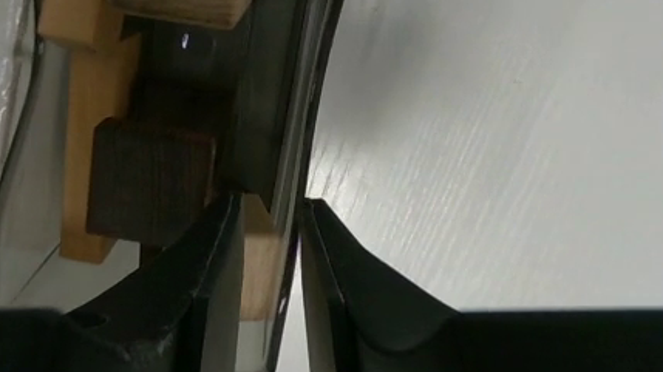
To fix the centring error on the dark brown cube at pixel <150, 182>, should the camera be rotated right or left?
left
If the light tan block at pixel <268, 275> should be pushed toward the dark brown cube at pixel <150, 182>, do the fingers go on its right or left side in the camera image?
right
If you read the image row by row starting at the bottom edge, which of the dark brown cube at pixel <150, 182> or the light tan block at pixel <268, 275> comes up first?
the light tan block
